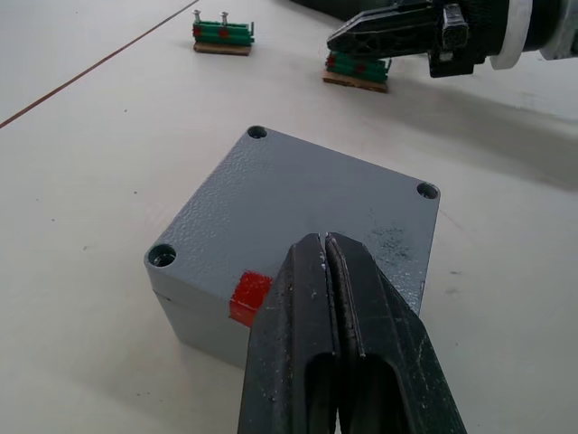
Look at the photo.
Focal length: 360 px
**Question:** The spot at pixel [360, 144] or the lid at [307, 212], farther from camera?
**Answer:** spot at pixel [360, 144]

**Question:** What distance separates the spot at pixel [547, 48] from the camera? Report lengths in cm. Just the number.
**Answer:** 22

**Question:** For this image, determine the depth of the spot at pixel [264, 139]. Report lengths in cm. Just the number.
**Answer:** 14

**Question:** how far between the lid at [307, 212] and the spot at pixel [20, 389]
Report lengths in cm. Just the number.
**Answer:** 11

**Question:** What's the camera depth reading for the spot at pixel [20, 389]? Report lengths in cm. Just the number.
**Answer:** 12

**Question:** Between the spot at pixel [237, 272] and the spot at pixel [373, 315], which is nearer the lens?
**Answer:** spot at pixel [373, 315]

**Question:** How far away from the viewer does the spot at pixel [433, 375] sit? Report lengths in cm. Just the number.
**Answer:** 6

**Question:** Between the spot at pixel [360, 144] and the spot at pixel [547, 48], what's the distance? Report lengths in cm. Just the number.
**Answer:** 13

